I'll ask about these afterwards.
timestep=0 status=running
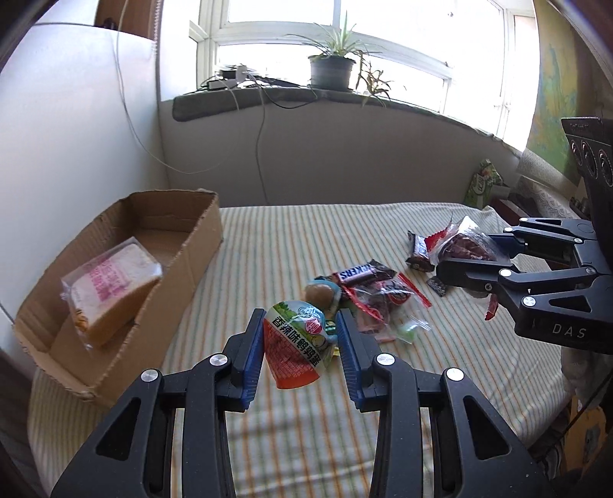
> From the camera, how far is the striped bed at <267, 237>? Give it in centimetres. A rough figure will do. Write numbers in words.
thirty centimetres
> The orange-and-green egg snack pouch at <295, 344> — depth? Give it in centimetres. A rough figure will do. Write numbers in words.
ten centimetres
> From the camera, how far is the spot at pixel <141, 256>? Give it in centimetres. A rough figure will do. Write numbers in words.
twenty centimetres
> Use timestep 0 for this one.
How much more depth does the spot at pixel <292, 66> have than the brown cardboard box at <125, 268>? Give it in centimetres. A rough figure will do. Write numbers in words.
eighty-five centimetres
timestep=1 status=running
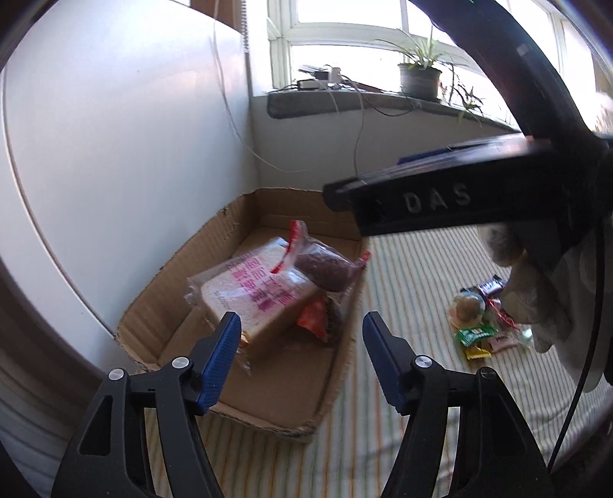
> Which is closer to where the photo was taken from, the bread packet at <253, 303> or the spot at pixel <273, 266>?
the bread packet at <253, 303>
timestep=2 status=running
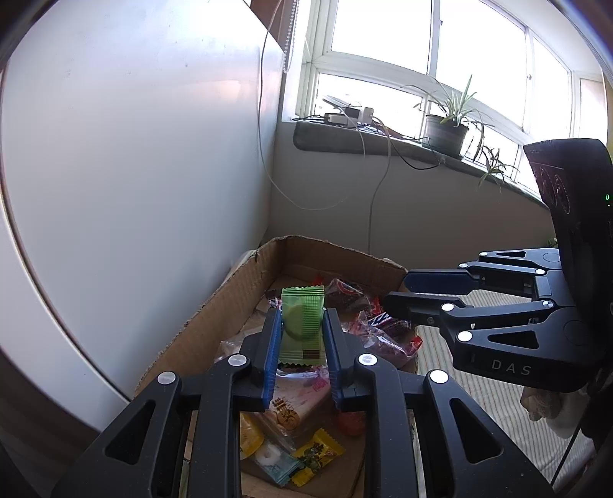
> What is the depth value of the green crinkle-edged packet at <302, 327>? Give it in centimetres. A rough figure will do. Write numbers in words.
twelve centimetres
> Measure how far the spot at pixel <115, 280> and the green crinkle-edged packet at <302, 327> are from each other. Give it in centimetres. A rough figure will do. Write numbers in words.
thirteen centimetres
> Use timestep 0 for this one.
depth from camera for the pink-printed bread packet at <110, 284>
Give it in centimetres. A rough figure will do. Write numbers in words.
seventeen centimetres
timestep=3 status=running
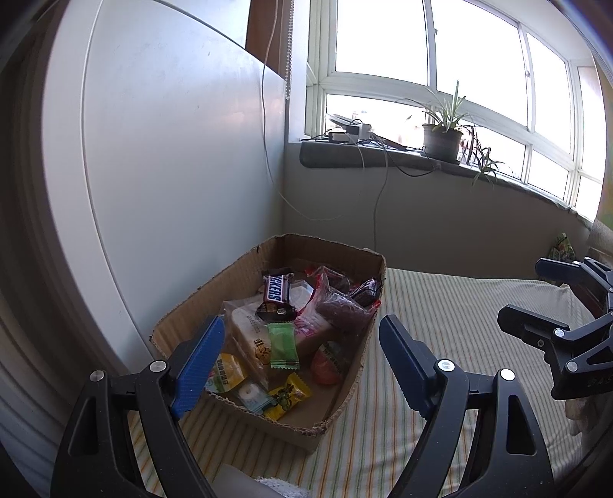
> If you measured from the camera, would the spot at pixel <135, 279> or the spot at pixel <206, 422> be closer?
the spot at pixel <206, 422>
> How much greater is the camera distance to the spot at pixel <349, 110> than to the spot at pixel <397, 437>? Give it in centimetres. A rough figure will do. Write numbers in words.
one hundred six centimetres
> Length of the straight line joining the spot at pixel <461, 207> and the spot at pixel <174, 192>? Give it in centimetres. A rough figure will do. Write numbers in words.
seventy-seven centimetres
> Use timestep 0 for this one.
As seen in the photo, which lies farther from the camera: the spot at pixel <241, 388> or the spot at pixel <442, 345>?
the spot at pixel <442, 345>
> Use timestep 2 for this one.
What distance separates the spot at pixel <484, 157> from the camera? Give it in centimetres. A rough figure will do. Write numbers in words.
forty-five centimetres
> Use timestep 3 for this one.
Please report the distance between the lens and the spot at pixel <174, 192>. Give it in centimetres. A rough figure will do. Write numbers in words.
twenty-three centimetres
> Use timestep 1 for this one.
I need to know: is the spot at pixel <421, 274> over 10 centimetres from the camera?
yes
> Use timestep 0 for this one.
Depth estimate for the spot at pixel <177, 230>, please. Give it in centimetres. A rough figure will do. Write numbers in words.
thirty centimetres
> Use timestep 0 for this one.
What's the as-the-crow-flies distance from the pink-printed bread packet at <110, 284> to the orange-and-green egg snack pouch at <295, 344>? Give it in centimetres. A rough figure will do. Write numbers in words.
nineteen centimetres
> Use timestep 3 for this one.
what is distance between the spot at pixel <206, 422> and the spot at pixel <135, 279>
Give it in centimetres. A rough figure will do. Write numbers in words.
fifteen centimetres
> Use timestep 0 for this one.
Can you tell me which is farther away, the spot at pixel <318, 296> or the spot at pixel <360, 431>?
the spot at pixel <318, 296>
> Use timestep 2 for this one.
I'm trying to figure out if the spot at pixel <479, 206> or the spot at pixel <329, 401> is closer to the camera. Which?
the spot at pixel <329, 401>
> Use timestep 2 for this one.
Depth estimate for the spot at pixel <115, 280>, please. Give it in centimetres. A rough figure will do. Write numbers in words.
twelve centimetres
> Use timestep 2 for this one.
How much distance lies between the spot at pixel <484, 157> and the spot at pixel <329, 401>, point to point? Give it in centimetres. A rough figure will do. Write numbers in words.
sixty-six centimetres
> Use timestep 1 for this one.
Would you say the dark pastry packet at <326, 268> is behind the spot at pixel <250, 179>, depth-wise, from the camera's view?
no
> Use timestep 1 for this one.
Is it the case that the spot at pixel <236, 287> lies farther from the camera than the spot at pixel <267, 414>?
yes
